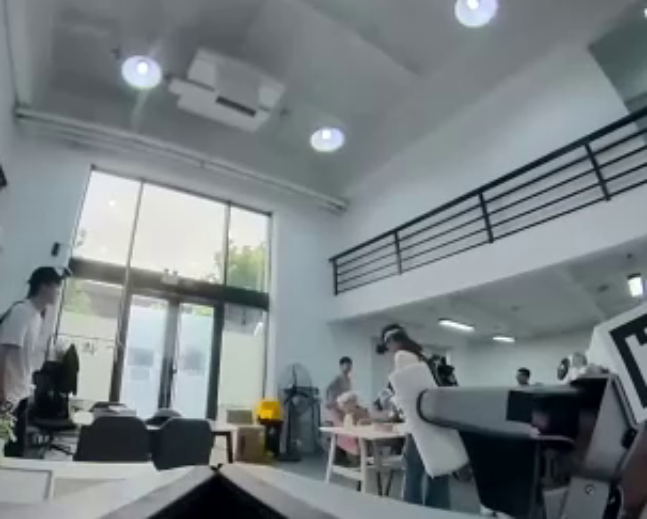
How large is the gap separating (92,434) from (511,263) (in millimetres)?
4837

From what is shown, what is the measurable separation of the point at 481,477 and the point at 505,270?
4.69m

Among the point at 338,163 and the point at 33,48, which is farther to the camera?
the point at 338,163

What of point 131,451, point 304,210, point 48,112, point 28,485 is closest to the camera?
point 28,485

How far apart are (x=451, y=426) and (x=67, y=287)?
501.1 centimetres

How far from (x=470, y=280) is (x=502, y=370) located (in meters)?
3.82

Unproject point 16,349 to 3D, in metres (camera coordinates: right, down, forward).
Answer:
(-1.787, 0.504, 1.287)

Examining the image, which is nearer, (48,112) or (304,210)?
(48,112)

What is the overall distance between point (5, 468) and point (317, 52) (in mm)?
5904

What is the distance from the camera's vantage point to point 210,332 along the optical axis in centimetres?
500.4

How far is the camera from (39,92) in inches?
142.71

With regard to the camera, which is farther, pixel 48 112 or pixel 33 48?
pixel 48 112

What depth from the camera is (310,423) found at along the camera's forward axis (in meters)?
5.06

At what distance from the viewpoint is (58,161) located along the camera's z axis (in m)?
3.90

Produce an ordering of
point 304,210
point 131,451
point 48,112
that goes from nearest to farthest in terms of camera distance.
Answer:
point 131,451 < point 48,112 < point 304,210

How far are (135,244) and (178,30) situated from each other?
3.42 m

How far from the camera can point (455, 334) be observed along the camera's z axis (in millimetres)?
7160

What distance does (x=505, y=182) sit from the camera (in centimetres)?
461.8

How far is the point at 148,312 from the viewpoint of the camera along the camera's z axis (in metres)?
4.40

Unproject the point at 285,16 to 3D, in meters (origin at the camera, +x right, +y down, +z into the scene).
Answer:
(-0.342, -3.586, 4.295)

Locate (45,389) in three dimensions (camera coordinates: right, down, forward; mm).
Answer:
(-3227, 1536, 2682)

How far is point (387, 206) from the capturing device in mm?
6147

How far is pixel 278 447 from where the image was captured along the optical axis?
4.58 m
